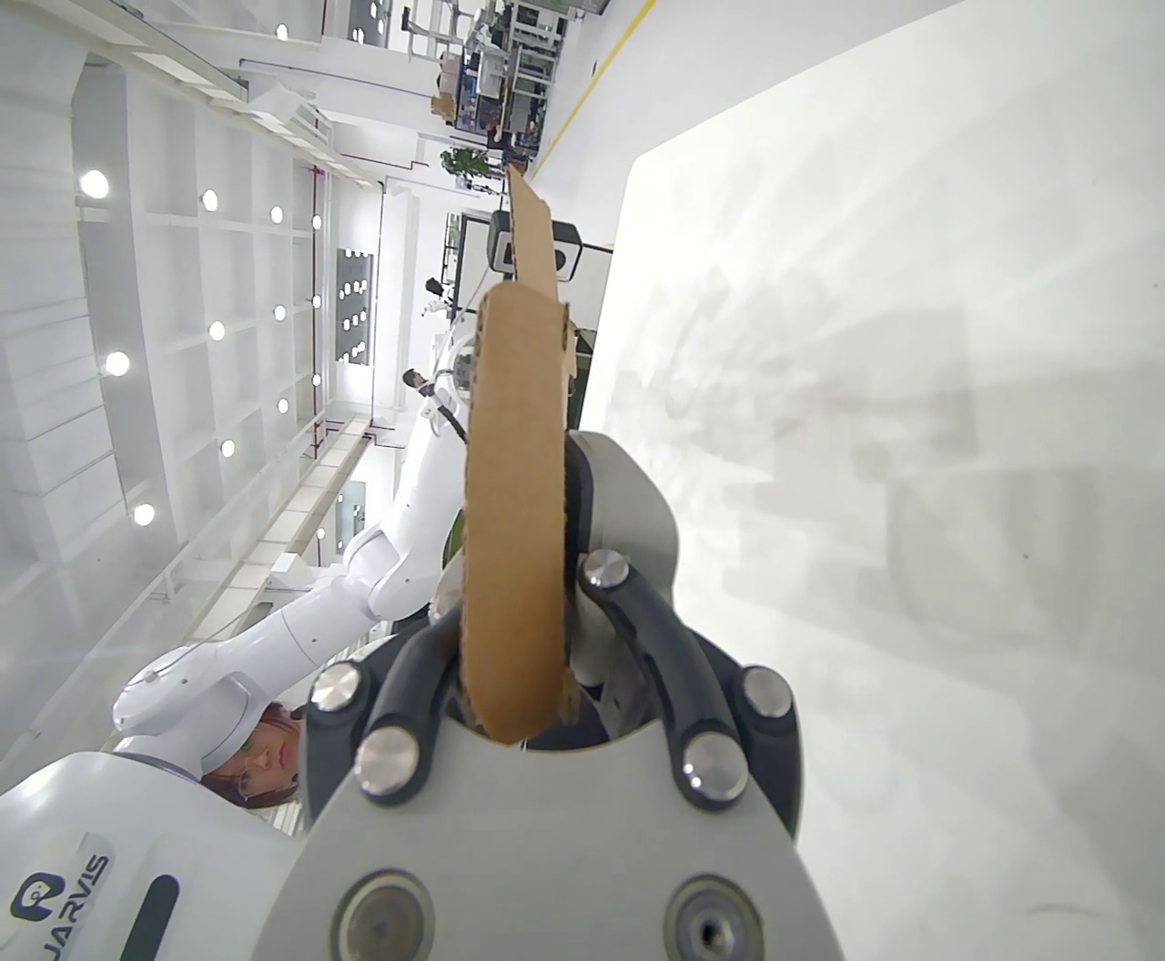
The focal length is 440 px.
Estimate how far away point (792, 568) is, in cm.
24.9
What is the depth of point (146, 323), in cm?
388.3
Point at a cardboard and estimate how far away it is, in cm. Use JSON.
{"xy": [520, 685], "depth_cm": 7.2}
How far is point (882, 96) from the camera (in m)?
0.20
